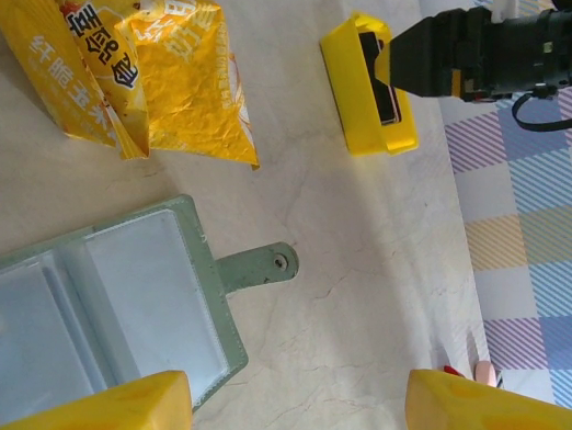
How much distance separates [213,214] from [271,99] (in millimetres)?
115

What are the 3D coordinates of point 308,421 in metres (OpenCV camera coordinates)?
(0.015, 0.142, 0.289)

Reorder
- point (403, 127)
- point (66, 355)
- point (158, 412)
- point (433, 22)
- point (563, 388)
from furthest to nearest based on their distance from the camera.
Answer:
point (563, 388)
point (403, 127)
point (433, 22)
point (66, 355)
point (158, 412)

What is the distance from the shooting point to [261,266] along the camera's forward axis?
9.34 inches

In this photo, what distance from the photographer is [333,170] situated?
15.02 inches

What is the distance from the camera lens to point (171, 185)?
23.5 cm

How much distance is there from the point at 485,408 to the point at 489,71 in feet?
1.077

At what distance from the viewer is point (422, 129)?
609 mm

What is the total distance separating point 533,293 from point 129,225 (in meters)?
0.702

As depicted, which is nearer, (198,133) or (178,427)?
(178,427)

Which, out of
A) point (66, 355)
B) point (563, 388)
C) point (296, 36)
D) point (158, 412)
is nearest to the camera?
point (158, 412)

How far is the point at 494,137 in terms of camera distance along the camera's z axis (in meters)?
0.721

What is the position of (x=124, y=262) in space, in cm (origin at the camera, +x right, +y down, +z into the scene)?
(-7.2, 2.1, 19.3)

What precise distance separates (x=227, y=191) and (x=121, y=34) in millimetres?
132

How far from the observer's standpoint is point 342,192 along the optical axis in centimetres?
38.8

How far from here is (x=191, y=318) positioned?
219 millimetres

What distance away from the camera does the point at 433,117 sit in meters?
0.667

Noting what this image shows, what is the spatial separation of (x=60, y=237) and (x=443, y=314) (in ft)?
1.592

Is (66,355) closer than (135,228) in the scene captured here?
Yes

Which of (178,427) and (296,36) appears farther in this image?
(296,36)

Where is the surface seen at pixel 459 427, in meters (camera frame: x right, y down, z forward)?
(0.027, 0.033, 0.065)

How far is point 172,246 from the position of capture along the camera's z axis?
0.714 ft

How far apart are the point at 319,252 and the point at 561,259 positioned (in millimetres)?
532
